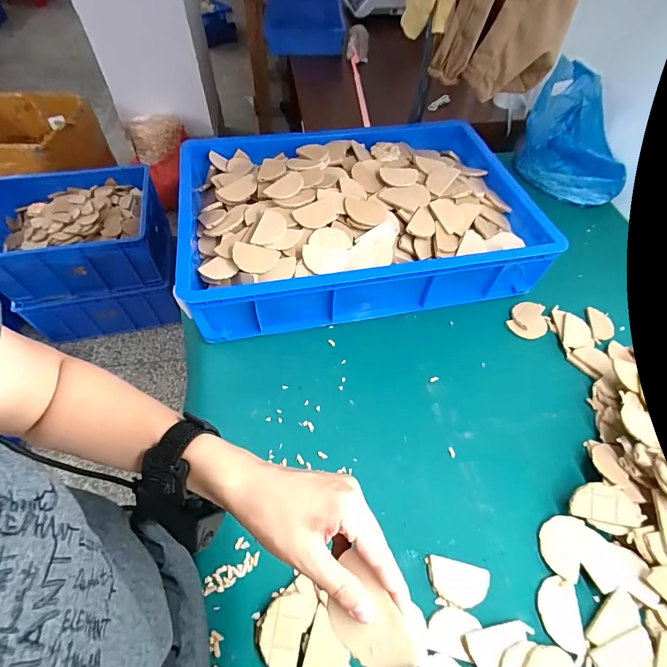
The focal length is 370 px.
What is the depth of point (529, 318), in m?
0.64
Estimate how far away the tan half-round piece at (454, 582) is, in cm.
42.2
